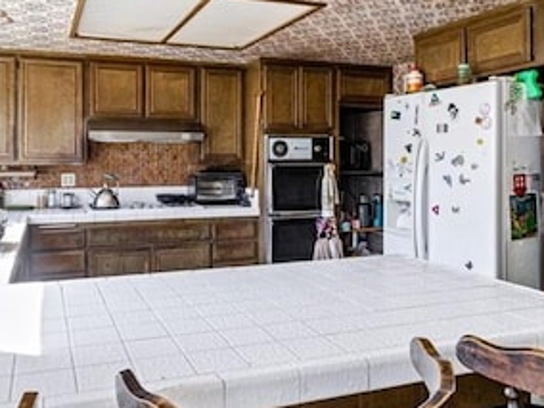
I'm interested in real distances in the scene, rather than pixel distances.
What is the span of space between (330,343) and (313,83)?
353 cm

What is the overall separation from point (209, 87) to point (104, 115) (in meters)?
0.97

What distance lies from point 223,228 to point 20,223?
5.16ft

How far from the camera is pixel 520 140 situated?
2722mm

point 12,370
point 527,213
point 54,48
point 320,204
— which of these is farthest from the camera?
point 320,204

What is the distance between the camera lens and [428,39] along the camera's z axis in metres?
3.40

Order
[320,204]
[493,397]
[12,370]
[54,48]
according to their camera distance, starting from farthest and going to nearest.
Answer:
[320,204] > [54,48] > [493,397] > [12,370]

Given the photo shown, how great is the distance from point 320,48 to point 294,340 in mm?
3127

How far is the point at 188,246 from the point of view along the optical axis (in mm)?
4053

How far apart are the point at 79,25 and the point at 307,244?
2.51 meters

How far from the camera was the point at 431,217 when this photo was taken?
3081 mm

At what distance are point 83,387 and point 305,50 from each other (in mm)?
3463

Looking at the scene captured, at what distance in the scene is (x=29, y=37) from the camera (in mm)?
3279

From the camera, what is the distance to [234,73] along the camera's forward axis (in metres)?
4.44

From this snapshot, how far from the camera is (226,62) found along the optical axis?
4331mm

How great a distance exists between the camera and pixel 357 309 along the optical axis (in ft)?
4.53

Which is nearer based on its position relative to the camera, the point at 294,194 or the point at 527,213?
the point at 527,213

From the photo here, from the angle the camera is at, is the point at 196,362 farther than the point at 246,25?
No

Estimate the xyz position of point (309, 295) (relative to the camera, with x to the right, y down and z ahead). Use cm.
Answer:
(10, 25, 149)

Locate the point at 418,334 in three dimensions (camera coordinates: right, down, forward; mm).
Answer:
(326, 287, 1224)

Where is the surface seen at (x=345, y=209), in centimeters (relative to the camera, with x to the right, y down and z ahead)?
(67, 2, 482)

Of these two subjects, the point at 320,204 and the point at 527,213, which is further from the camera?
the point at 320,204

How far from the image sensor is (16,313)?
128 cm
